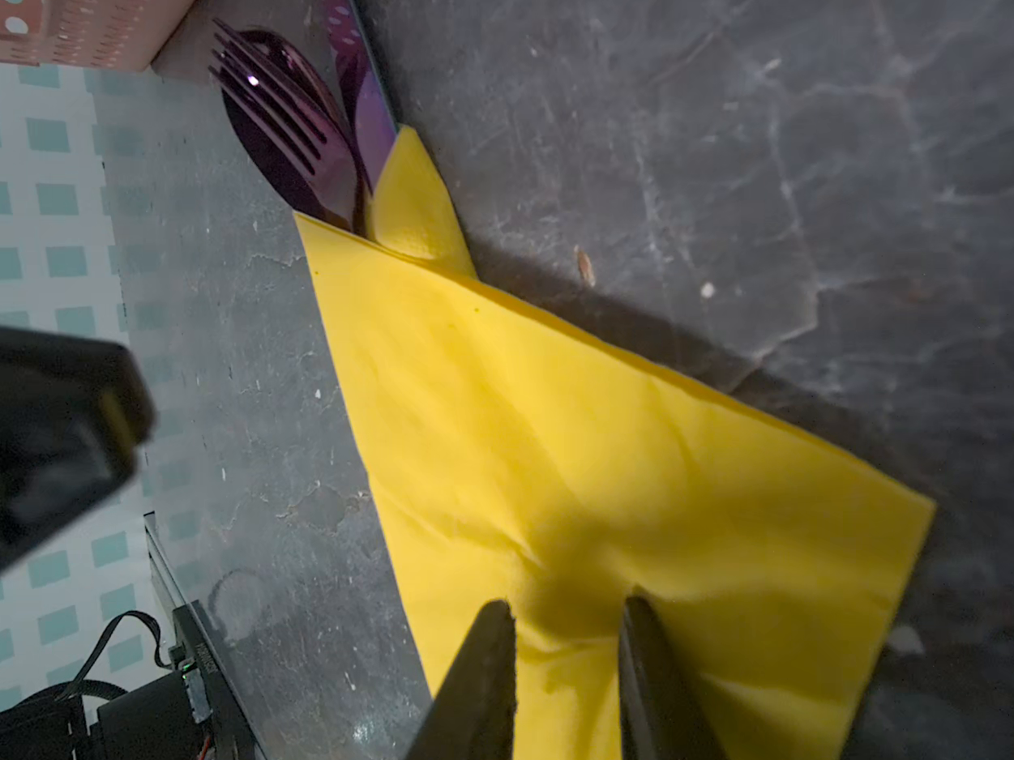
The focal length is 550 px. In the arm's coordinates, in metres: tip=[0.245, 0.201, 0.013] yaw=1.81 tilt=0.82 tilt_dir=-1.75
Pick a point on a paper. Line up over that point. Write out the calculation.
Paper: pixel (570, 479)
Spot straight below the gripper: (584, 623)
Error right in the picture: about -0.002 m
Error up in the picture: about 0.025 m
Picture right, in the arm's axes = (cos(yaw), sin(yaw)) = (cos(1.81), sin(1.81)) = (-0.237, 0.972)
Picture up, in the arm's axes = (-sin(yaw), cos(yaw)) = (-0.972, -0.237)
Move = error right * picture right + error up * picture up = -0.002 * (-0.237, 0.972) + 0.025 * (-0.972, -0.237) = (-0.024, -0.008) m
Target = tip + move = (0.245, 0.201) + (-0.024, -0.008) = (0.221, 0.193) m
Distance to move = sqrt((-0.024)^2 + (-0.008)^2) = 0.025 m
Lined up to begin with (within 0.02 m)? 0.025 >= 0.02, so no
